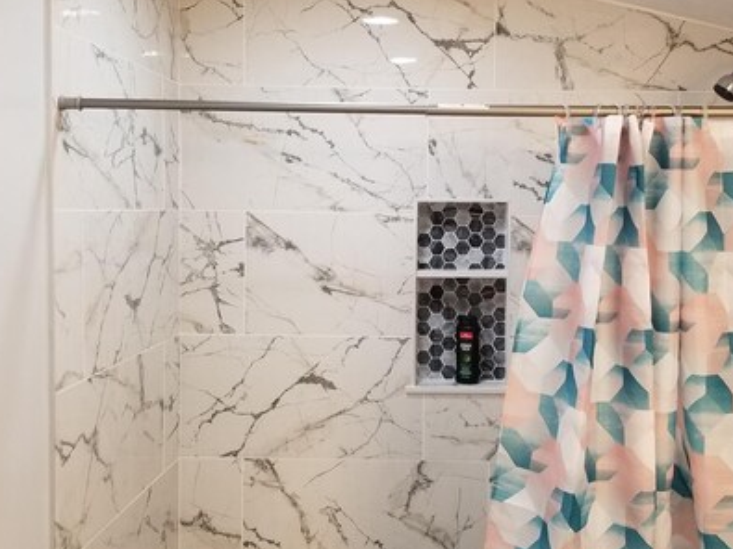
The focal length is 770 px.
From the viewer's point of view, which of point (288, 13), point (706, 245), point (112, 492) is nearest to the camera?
point (706, 245)

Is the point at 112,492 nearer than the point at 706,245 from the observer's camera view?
No

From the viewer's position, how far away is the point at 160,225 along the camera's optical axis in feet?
7.58

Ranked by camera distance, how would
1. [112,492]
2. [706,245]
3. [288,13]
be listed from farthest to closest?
[288,13], [112,492], [706,245]

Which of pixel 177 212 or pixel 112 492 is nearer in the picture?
pixel 112 492

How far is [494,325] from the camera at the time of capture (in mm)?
2416

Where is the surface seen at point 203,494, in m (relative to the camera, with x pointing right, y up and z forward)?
(-0.51, -0.69, 2.50)

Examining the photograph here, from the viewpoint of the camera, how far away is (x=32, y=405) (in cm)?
167

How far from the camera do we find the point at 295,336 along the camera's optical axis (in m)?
2.43

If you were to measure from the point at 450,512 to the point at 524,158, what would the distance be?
1136 mm

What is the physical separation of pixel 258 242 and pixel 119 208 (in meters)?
0.49

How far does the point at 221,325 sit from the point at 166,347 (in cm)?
18

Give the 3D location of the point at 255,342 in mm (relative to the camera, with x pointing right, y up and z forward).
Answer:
(-342, -210, 2448)

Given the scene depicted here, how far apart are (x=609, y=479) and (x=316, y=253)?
3.79ft

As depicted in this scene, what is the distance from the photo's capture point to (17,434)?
63.6 inches

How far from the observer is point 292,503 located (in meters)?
2.46

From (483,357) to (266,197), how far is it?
0.85 m

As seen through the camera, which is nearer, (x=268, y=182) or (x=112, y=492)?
(x=112, y=492)

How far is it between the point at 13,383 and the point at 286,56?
4.19ft

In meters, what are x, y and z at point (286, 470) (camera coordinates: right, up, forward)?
(-0.24, -0.61, 2.46)

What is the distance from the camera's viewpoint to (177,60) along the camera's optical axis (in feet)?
7.96

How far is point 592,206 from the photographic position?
162cm

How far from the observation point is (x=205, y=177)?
2437 mm
